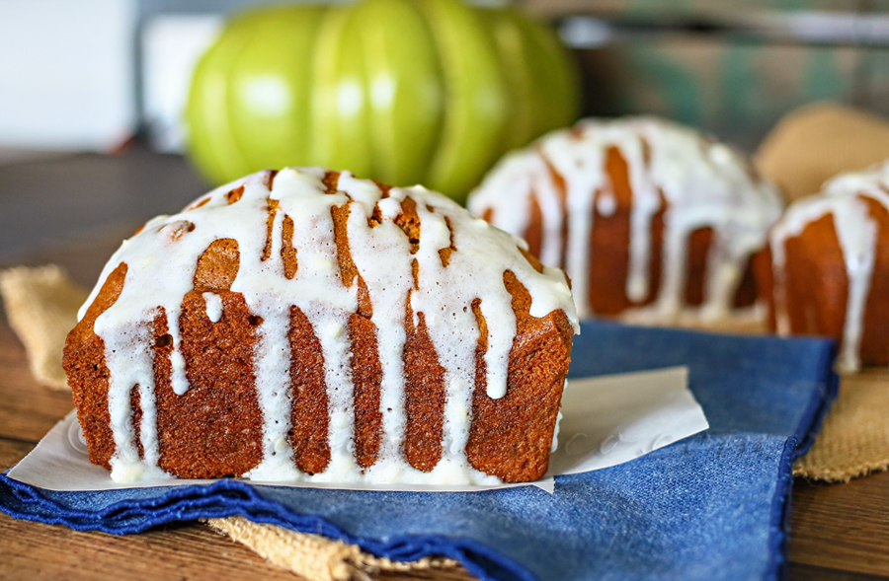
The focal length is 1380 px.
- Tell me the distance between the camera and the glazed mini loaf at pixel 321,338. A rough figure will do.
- 15 in
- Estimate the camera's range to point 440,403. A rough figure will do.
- 15 in
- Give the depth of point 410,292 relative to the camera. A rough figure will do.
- 15 in
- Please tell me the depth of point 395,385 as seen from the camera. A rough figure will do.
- 15 in
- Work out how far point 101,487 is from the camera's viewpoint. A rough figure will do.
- 15 in
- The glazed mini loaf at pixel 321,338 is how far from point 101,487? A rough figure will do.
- 3 in
